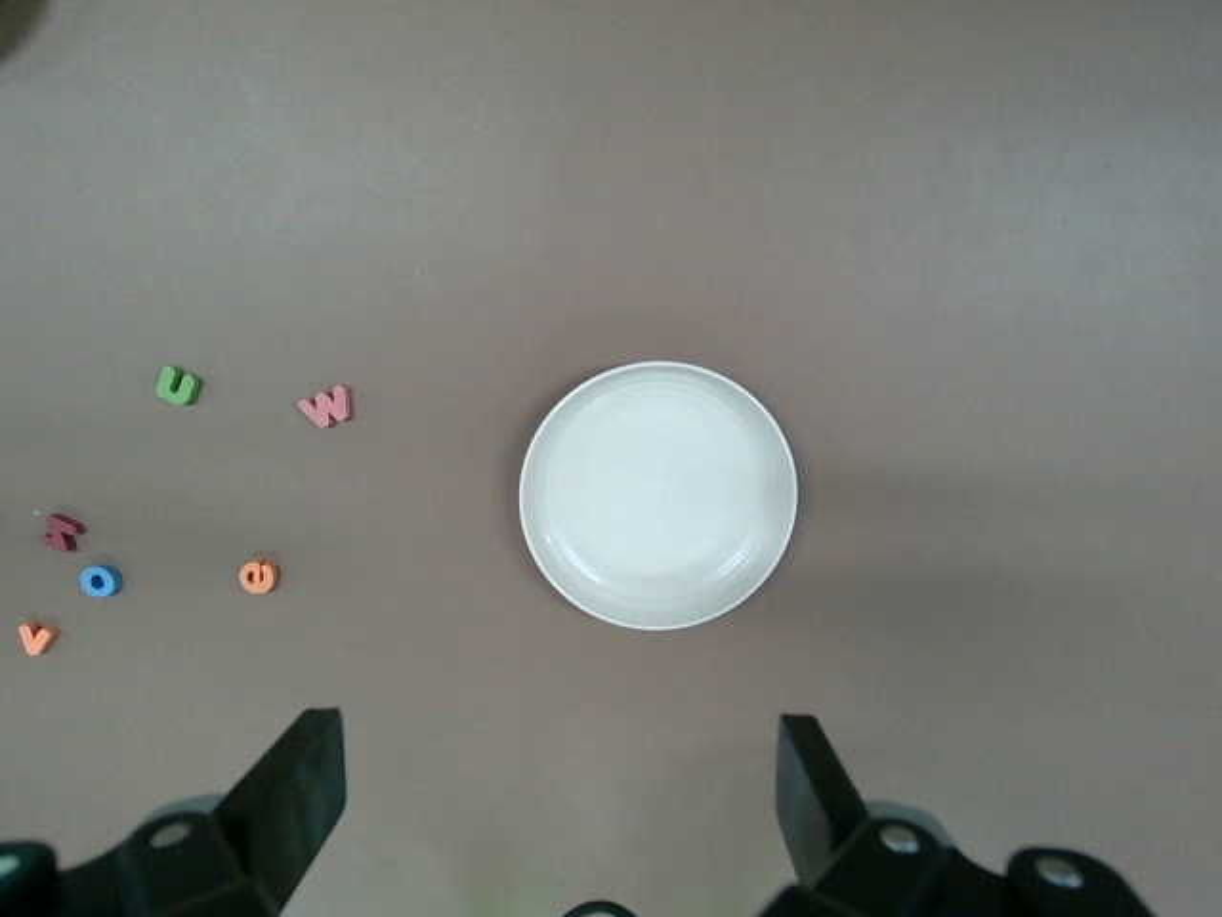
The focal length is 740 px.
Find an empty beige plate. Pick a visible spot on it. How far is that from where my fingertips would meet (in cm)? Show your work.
Where the fingertips would meet: pixel (567, 730), depth ≈ 16.4 cm
Empty beige plate: pixel (659, 495), depth ≈ 54.7 cm
Ahead = object depth - fingertip depth = 54.7 - 16.4 = 38.3 cm
Right of the fingertips ≈ 4.3 cm
Down from the fingertips ≈ -3.4 cm
Straight-line distance = √(ahead² + right² + down²) = √(38.3² + 4.3² + (-3.4)²) = 38.7 cm
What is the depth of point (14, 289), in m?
0.52
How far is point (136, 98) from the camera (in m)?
0.49
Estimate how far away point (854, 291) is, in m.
0.52
